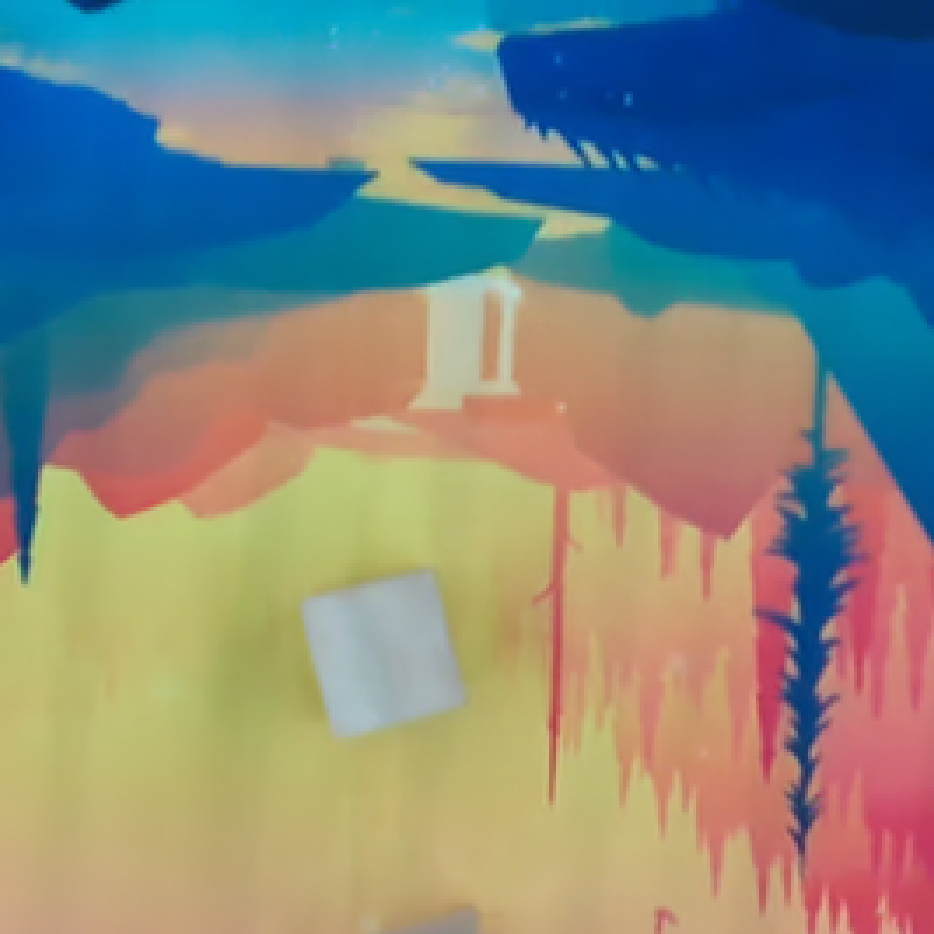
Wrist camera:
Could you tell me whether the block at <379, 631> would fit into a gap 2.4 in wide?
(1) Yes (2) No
(1) Yes
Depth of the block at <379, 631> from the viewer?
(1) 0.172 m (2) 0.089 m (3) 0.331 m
(3) 0.331 m
